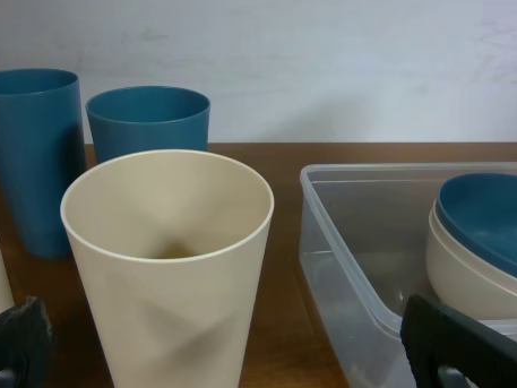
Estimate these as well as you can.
Should the end effector go left or right so it's aligned with the container at (369, 200)? right
Along the approach direction, how far must the gripper still advance to reach the blue cup at (24, 104)? A rough figure will do. ~207 mm
Teleop check — nudging the hand 100 mm forward, would it still be short of the container at (369, 200)? yes
Need to know: does aligning with the blue cup at (24, 104) require a leftward move of the jaws? yes
For alignment with the blue cup at (24, 104), how much vertical motion in the tool frame does the gripper need? A rough figure will do. up by 5 mm
